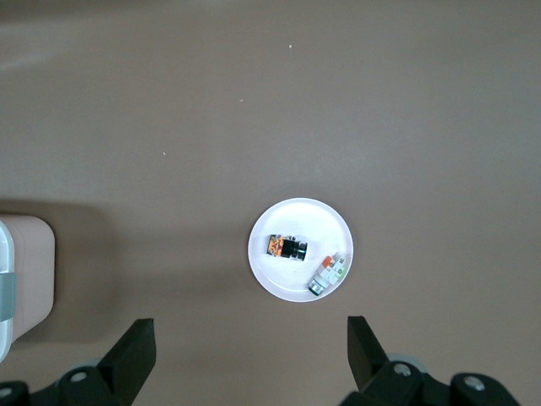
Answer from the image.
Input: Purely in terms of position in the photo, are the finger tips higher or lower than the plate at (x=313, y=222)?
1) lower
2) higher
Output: 1) lower
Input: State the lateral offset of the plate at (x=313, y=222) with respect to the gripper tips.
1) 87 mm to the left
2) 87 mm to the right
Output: 2) 87 mm to the right
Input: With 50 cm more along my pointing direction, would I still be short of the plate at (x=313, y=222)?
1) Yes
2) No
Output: 2) No
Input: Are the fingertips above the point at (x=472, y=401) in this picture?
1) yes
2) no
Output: 1) yes
